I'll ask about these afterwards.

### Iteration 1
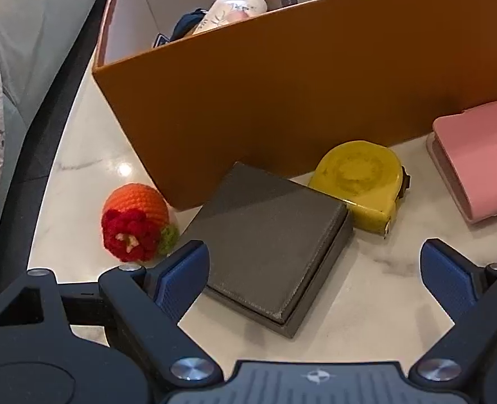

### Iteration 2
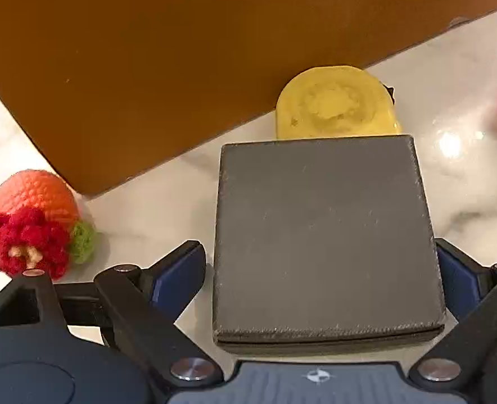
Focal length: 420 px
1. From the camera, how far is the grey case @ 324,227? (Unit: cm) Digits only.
12.2
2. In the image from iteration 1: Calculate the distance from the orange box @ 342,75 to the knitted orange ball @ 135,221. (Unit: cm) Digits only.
13.3
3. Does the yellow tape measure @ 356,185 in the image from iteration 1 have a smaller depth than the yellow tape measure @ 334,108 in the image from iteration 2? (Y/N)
N
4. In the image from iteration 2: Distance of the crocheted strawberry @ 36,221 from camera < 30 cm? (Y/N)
Y
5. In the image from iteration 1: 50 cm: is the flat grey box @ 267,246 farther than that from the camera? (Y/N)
N
